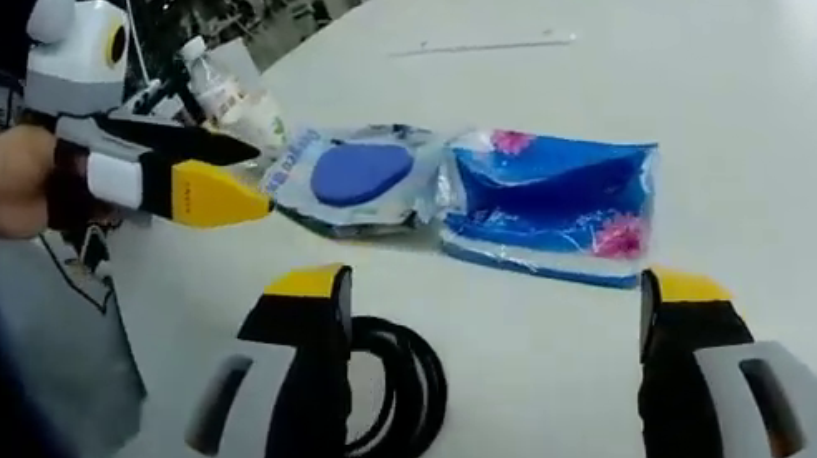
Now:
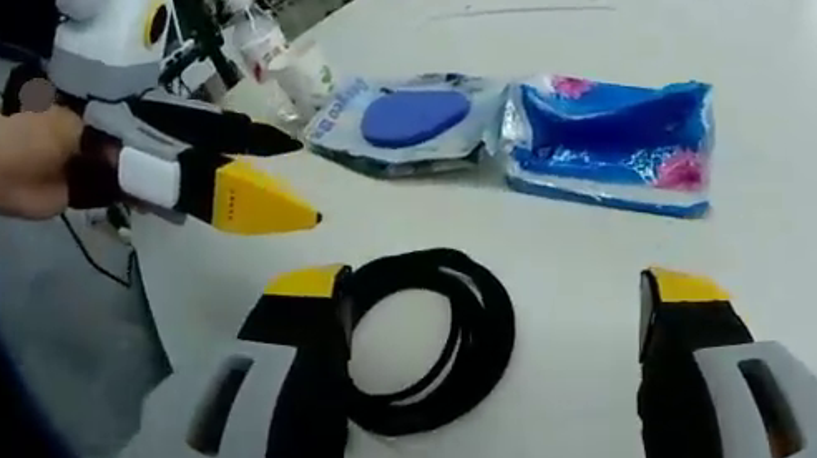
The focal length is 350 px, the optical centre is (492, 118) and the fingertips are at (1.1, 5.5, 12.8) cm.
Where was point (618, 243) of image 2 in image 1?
[553, 311]
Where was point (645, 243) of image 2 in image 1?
[578, 315]
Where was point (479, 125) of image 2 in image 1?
[417, 186]
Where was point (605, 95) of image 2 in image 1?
[546, 152]
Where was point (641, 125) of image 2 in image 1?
[579, 189]
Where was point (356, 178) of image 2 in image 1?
[305, 235]
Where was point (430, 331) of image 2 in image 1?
[371, 389]
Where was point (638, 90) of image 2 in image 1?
[584, 144]
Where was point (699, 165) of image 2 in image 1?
[639, 231]
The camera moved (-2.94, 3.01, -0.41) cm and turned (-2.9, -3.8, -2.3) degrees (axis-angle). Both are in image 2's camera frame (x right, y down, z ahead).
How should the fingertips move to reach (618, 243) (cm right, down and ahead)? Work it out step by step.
In image 1: (553, 311)
Lens distortion: too large to triangulate
Depth ~ 16.7 cm
Right of the camera ~ 6.6 cm
Down from the camera ~ 6.6 cm
Offset = (right, down, depth) - fingertips = (6.6, 6.6, 16.7) - (1.1, 5.5, 12.8) = (5.5, 1.1, 3.9) cm
Would closing now pinch that exact spot? no
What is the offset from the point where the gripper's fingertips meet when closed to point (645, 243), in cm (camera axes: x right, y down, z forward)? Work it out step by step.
In image 1: (578, 315)
Lens distortion: too large to triangulate
Depth ~ 16.2 cm
Right of the camera ~ 7.9 cm
Down from the camera ~ 6.5 cm
Offset = (right, down, depth) - fingertips = (7.9, 6.5, 16.2) - (1.1, 5.5, 12.8) = (6.8, 1.0, 3.4) cm
Would closing now pinch that exact spot? no
